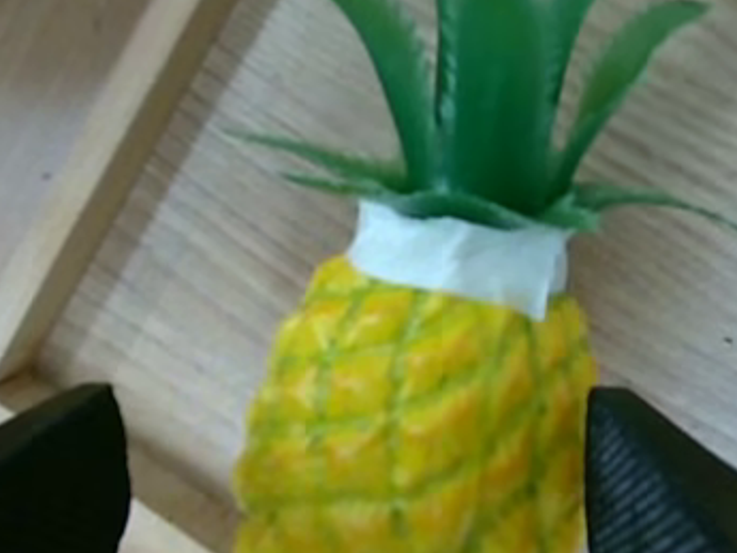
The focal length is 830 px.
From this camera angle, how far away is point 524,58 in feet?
0.372

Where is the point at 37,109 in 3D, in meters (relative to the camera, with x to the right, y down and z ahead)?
(-0.073, -0.037, 0.189)

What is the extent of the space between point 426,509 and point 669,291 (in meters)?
0.070

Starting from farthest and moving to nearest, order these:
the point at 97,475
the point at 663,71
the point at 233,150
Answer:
the point at 233,150 > the point at 663,71 > the point at 97,475

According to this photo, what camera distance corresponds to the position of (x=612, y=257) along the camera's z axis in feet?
0.512

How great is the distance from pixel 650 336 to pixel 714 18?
61mm

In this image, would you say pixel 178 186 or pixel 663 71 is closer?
pixel 663 71

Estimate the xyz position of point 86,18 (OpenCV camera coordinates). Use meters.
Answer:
(-0.061, -0.057, 0.182)

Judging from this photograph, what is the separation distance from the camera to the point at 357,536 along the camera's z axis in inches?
4.61

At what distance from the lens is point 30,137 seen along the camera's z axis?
190 millimetres

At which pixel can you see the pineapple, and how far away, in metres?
(411, 475), 0.113 metres

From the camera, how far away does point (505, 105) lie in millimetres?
116

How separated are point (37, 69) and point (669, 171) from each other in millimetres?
137

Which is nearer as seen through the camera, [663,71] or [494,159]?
[494,159]

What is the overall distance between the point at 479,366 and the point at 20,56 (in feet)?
0.433

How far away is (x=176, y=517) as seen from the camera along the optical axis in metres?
0.174

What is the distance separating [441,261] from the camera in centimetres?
11.8

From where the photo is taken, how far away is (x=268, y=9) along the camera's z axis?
0.534 feet
